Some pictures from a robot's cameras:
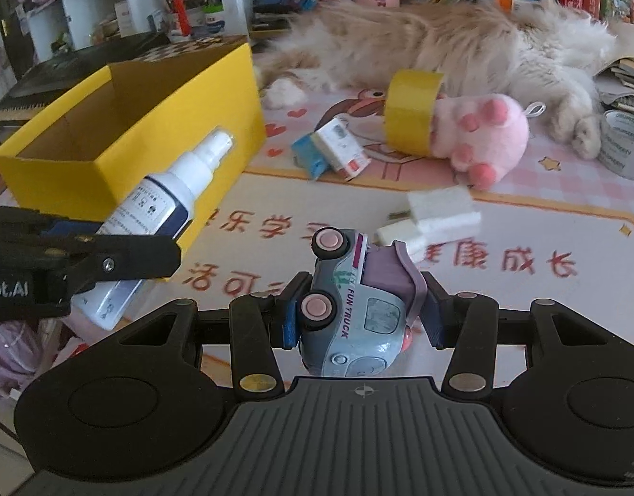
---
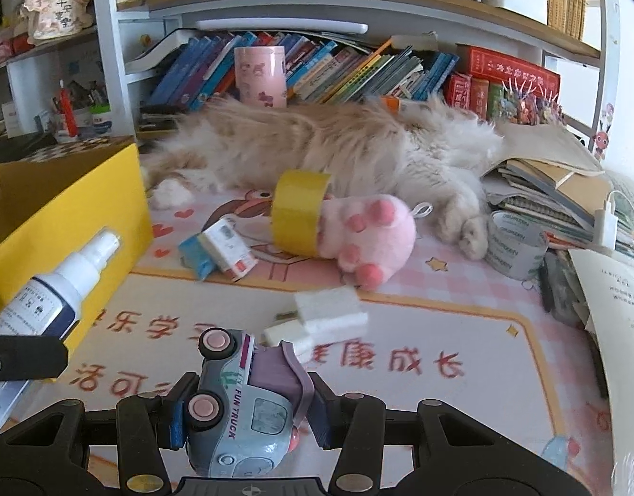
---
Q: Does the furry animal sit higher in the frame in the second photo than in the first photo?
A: no
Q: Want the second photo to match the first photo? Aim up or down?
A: down
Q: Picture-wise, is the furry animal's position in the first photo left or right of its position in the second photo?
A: right
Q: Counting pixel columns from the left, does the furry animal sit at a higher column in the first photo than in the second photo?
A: yes
